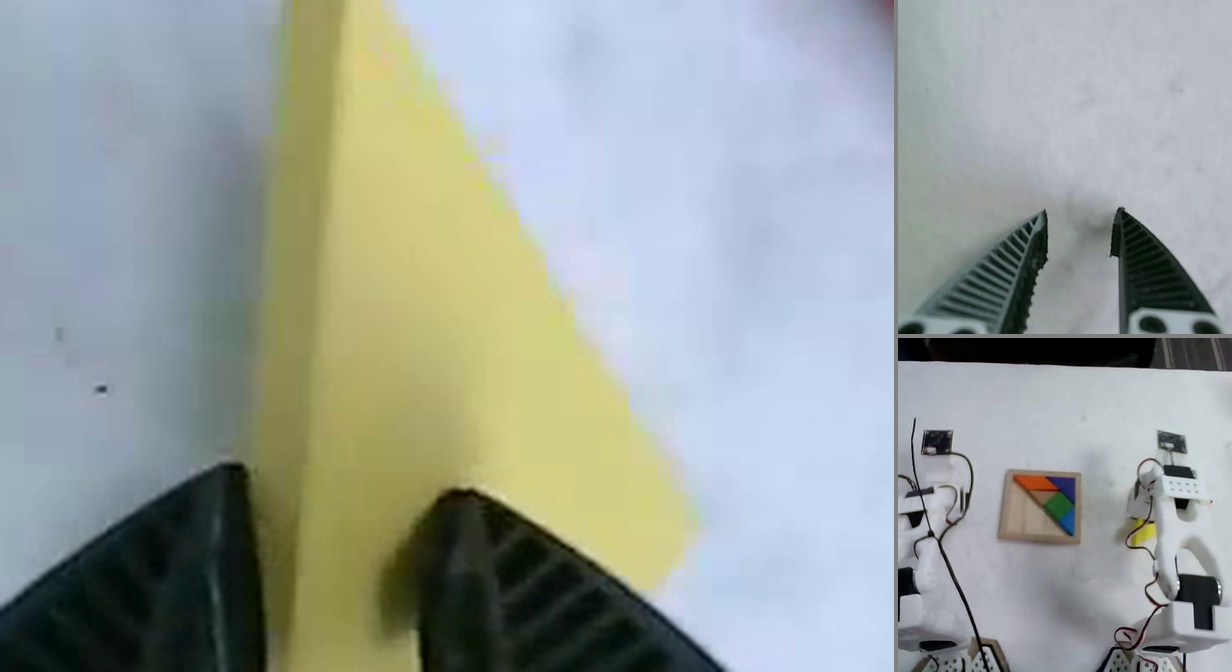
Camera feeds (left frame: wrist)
(1) I need to know which is nearer the camera, the point at 262,563 or the point at 686,508. Use a full sentence.
Solution: Between the point at 262,563 and the point at 686,508, the one that comes first in depth is the point at 262,563.
(2) I need to know which is nearer the camera, the point at 582,636 or the point at 683,181. Use a full sentence.
Solution: Between the point at 582,636 and the point at 683,181, the one that comes first in depth is the point at 582,636.
(3) I need to know which is nearer the camera, the point at 87,611 or the point at 875,187. Use a full sentence.
Solution: Between the point at 87,611 and the point at 875,187, the one that comes first in depth is the point at 87,611.
(4) Tell me the distance from the viewpoint to the point at 239,528. Answer in inches. Use a full sentence.
Solution: In this image, the depth of the point at 239,528 is roughly 4.7 inches.
(5) Estimate the real-world distance between the point at 683,181 and the point at 582,636. Answer in inches. Use a full sentence.
Solution: The segment joining the point at 683,181 and the point at 582,636 has a length of 1.7 inches.
